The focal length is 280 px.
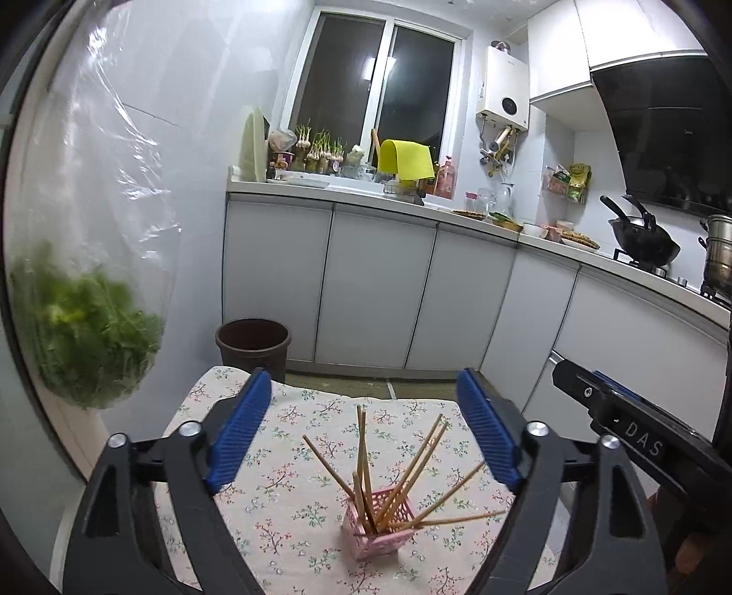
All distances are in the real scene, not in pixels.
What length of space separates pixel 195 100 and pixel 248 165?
466 mm

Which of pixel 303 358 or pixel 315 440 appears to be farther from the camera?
pixel 303 358

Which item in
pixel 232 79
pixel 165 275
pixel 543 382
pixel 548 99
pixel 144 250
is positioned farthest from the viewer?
pixel 548 99

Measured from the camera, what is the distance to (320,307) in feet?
3.590

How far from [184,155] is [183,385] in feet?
2.113

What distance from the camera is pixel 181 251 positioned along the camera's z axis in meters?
0.633

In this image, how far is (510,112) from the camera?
49.40 inches

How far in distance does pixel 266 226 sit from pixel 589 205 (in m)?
1.657

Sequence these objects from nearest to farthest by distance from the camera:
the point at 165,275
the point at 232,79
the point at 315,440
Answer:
the point at 165,275, the point at 315,440, the point at 232,79

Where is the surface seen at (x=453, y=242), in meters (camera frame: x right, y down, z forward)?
(0.348, -0.229, 1.076)

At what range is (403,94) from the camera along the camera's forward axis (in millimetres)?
1451

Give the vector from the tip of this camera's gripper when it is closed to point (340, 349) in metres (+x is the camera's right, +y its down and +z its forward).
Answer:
(-0.111, 0.175, 1.038)

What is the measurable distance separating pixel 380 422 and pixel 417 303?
2.151ft

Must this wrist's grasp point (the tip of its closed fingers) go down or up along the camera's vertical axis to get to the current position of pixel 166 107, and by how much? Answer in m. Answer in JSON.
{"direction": "up", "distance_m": 0.435}

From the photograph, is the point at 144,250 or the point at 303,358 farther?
the point at 303,358

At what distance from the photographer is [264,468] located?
392mm

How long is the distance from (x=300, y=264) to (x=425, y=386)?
790 mm

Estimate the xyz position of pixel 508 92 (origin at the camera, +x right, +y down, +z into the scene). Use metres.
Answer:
(0.861, -1.256, 1.202)

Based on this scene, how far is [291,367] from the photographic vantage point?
3.826ft

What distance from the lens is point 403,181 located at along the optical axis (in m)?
1.358

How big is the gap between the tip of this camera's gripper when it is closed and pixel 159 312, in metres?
0.169

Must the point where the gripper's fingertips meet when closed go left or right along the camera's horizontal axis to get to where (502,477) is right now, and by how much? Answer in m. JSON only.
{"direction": "right", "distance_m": 0.044}

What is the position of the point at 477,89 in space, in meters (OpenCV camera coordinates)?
(0.700, -1.319, 1.307)

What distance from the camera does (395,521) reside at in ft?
0.883

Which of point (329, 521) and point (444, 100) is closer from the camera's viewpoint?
point (329, 521)

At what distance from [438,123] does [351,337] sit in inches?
57.44

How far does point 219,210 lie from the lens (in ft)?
2.812
